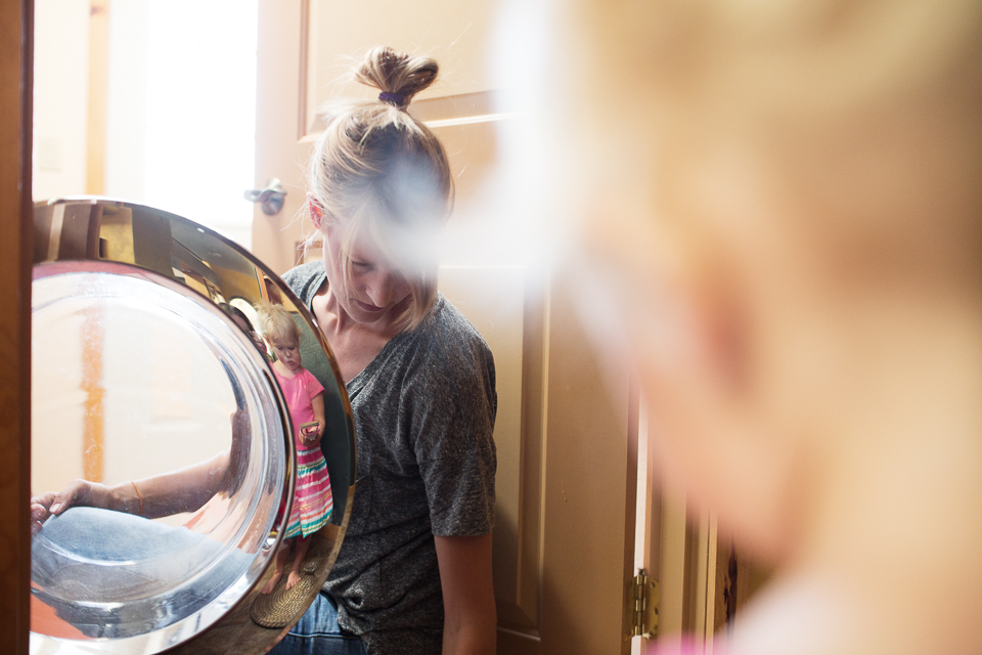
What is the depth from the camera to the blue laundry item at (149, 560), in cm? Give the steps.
Edge pixels: (31, 538), (230, 584)
True size across the line of sight ~ 20.4 cm
Size in the image = sqrt((230 - 31)**2 + (584 - 538)**2) = 204 px
Focal length ~ 620 px
Distance from the camera = focal length * true size / size in the image = 620 * 20.4 / 204 = 62.0 cm
